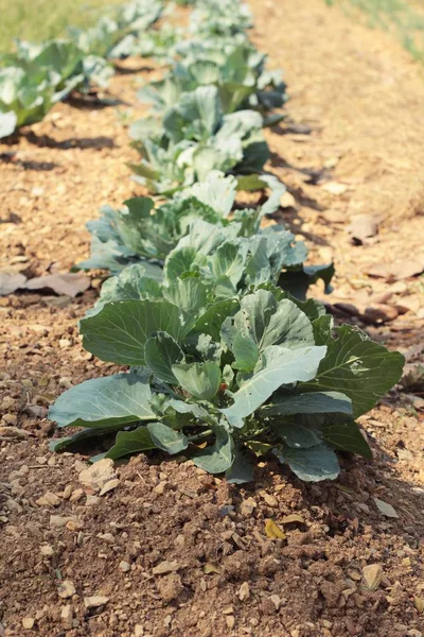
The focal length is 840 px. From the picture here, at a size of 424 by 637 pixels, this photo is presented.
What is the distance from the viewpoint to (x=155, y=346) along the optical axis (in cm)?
254

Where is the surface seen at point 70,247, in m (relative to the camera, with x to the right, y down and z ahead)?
(-0.75, -0.37, 4.45)

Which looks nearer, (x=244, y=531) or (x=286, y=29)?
(x=244, y=531)

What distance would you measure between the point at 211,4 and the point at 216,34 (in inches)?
59.6

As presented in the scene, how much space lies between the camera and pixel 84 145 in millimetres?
5906

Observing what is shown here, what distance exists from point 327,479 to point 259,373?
442 mm

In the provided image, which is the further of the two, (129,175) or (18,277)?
(129,175)

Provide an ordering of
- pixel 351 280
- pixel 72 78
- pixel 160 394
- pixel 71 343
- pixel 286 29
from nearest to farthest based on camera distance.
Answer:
pixel 160 394 < pixel 71 343 < pixel 351 280 < pixel 72 78 < pixel 286 29

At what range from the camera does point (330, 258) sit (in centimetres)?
478

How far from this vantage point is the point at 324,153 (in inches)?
252

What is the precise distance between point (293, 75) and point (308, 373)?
7.13 metres

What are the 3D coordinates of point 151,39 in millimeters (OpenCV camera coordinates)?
(-659, -3010, 9078)

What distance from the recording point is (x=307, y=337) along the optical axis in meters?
2.49

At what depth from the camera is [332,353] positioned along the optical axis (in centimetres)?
250

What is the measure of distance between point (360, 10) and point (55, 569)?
1202 centimetres

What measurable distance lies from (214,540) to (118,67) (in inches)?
279

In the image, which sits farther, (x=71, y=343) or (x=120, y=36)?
(x=120, y=36)

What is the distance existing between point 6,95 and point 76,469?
3927mm

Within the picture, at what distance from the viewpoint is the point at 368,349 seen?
2482 millimetres

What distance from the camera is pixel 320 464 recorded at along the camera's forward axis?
2.45m

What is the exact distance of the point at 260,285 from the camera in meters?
2.69

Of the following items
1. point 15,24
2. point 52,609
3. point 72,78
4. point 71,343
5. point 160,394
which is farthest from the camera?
point 15,24

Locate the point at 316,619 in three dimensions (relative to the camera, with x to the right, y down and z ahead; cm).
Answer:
(27, 77, 214)
